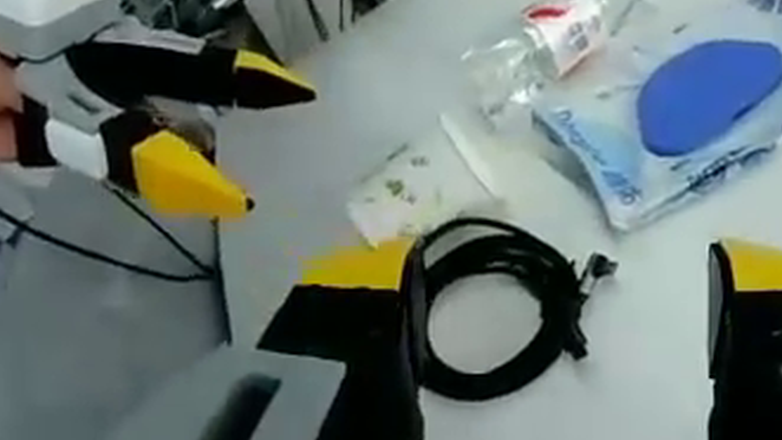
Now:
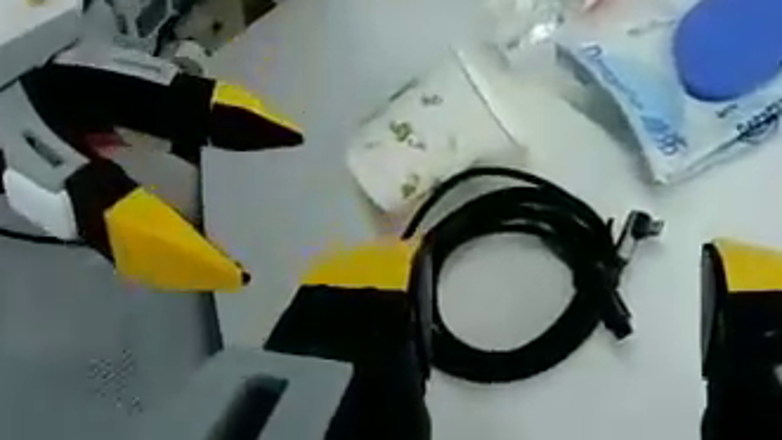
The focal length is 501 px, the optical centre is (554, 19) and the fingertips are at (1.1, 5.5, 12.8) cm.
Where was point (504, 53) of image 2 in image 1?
[488, 116]
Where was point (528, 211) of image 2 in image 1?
[504, 255]
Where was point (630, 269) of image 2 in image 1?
[590, 303]
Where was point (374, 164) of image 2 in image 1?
[372, 216]
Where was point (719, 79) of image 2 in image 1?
[676, 136]
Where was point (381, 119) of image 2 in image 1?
[378, 177]
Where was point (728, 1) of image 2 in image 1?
[688, 64]
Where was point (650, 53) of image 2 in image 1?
[616, 115]
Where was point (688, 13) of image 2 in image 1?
[651, 76]
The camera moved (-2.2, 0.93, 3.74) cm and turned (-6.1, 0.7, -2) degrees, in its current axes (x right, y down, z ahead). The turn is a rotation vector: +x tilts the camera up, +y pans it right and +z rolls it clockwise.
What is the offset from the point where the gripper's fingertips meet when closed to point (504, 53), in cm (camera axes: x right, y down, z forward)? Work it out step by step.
Match in image 1: (488, 116)
Lens distortion: small
Corrected for the turn = (488, 116) rotated by (6.1, -0.7, 2) degrees = (480, 59)
Parallax in x = 480 - 504 = -24 px
Pixels from centre = 480 - 554 = -74 px
Depth = (focal length * move right - pixels from centre * move ahead) / parallax = (501 * (-2.2) - (-74) * 3.74) / (-24) = (-1102.2 - (-276.76)) / (-24) = -825.44 / (-24) = 34.4 cm
Right of the camera = (x - centre x) * depth / focal length = (504 - 554) * 34.4 / 501 = -3.4 cm
Down from the camera = (y - centre y) * depth / focal length = (53 - 19) * 34.4 / 501 = 2.3 cm
From the fingertips = (right, down, depth) - fingertips = (-3.4, 2.3, 34.4) - (1.1, 5.5, 12.8) = (-4.5, -3.2, 21.6) cm
Between the fingers? no
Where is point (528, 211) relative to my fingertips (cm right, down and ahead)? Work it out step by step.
Match in image 1: (504, 255)
Lens distortion: too large to triangulate
Estimated depth ~ 22.8 cm
Right of the camera ~ -1.3 cm
Down from the camera ~ 9.2 cm
From the fingertips = (right, down, depth) - fingertips = (-1.3, 9.2, 22.8) - (1.1, 5.5, 12.8) = (-2.4, 3.7, 10.0) cm
Between the fingers? no
